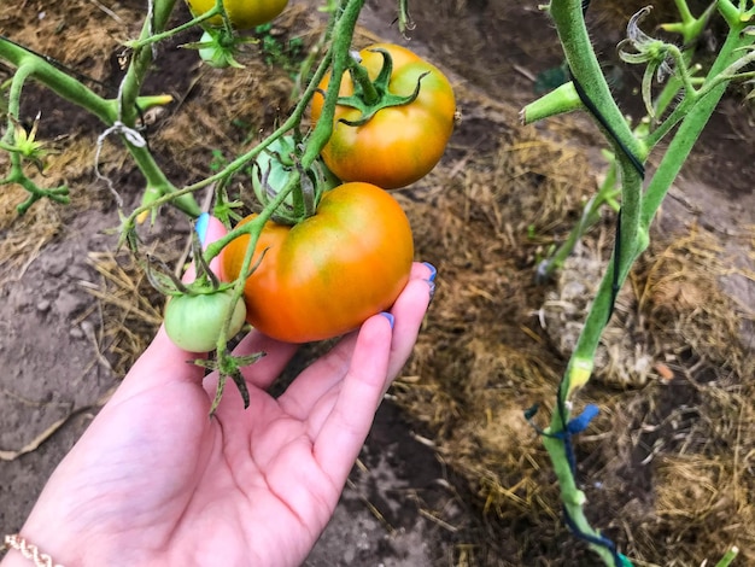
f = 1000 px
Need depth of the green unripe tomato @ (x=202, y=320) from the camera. 351 millimeters
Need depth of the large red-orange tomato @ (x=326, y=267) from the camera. 365 millimeters
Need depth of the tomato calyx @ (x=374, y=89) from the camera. 394 millimeters
